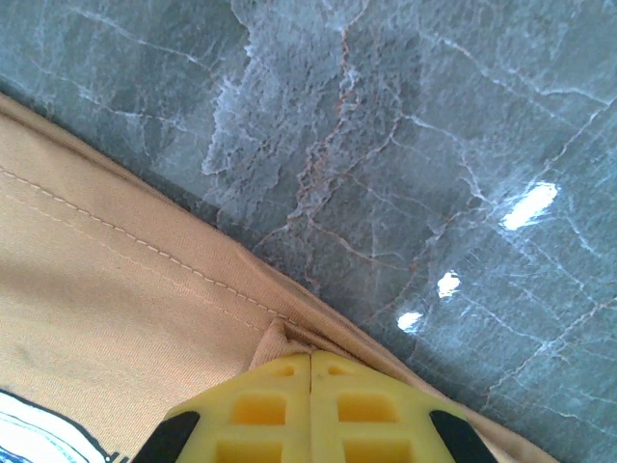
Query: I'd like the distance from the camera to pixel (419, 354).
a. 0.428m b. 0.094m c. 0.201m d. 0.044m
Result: b. 0.094m
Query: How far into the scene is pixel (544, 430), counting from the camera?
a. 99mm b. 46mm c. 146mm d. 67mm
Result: a. 99mm
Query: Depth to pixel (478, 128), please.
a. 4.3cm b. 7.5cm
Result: b. 7.5cm
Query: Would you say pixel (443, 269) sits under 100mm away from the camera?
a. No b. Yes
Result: b. Yes
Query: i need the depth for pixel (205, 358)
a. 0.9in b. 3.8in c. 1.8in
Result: b. 3.8in
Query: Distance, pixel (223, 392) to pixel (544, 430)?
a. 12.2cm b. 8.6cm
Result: b. 8.6cm
